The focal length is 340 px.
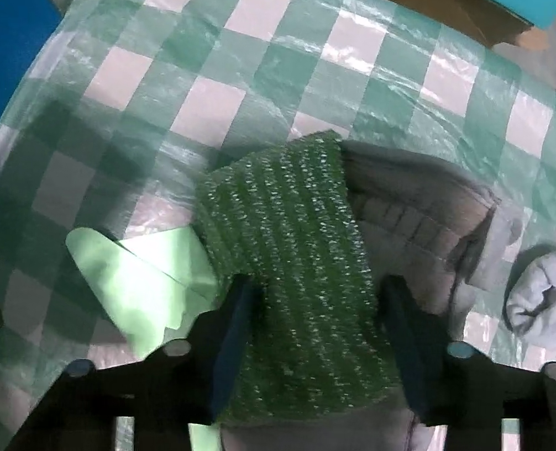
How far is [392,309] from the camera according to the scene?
0.320 feet

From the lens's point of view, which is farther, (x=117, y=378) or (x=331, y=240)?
(x=331, y=240)

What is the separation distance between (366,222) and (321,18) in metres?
0.13

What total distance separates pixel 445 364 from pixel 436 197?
60 millimetres

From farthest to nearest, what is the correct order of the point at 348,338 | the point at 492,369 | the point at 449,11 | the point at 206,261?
the point at 449,11, the point at 206,261, the point at 348,338, the point at 492,369

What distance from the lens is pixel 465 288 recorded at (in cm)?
11.5

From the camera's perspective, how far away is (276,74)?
0.17 m

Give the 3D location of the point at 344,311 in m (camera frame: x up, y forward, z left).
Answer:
(-0.029, 0.110, -0.022)

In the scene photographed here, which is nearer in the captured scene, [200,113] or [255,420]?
[255,420]

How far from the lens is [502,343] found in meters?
0.16

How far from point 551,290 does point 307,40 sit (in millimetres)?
196

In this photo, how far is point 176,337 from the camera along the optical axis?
0.500ft

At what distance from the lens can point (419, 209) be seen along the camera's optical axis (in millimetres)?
114

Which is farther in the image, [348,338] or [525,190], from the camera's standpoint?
[525,190]

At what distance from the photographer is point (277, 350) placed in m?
0.11

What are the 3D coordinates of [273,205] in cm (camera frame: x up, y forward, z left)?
(0.7, 12.4, 0.2)

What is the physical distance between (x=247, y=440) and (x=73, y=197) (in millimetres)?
146

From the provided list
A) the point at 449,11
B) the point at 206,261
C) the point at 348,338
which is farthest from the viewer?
the point at 449,11

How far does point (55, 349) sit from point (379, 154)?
0.19 meters

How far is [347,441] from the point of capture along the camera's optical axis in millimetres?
126

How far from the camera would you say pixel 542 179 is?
0.16m

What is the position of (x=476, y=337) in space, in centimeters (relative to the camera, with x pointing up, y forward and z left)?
(-6.6, 16.1, -10.9)

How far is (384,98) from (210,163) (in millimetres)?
100
